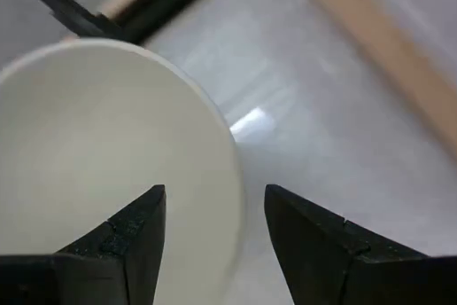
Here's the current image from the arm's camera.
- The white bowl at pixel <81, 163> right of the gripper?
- no
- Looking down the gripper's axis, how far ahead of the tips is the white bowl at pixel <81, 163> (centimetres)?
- 6.2 centimetres
